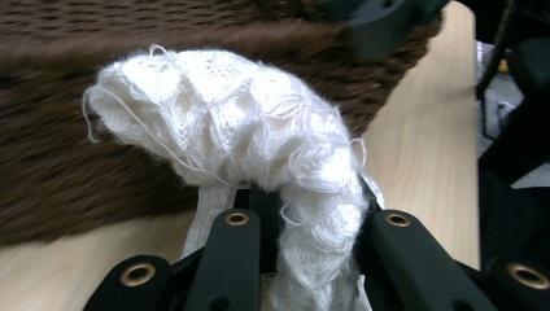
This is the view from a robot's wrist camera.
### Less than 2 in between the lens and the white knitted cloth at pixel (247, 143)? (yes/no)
No.

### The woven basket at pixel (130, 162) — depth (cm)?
13.2 cm.

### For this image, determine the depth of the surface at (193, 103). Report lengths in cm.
6.4 cm.

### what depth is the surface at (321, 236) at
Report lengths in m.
0.068 m.

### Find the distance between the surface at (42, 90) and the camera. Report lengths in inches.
3.5 in.

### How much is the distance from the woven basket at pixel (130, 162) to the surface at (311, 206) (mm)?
101 mm.

